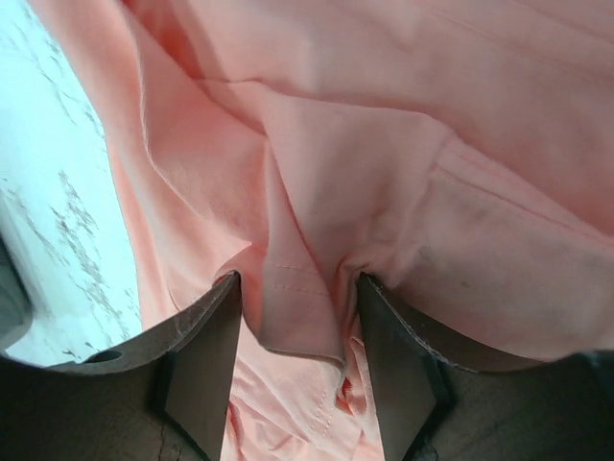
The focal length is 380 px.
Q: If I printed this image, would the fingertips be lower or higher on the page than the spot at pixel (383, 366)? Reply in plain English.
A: The fingertips are higher in the image.
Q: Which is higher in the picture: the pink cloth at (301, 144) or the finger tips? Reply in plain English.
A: The pink cloth at (301, 144) is higher in the picture.
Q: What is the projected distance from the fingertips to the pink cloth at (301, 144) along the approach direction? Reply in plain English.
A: For the fingertips to be even with the pink cloth at (301, 144), the arm must advance 2.2 centimetres.
